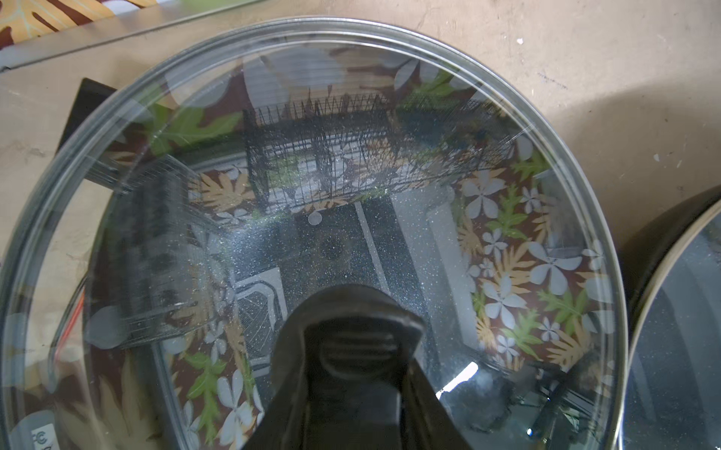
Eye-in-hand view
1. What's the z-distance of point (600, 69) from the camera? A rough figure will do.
24 cm
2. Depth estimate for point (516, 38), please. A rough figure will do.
24 cm
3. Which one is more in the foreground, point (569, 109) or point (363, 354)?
point (363, 354)
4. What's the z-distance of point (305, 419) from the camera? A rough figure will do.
6 cm
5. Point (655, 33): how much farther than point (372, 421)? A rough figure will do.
18 cm
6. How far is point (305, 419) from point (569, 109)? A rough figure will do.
32 cm
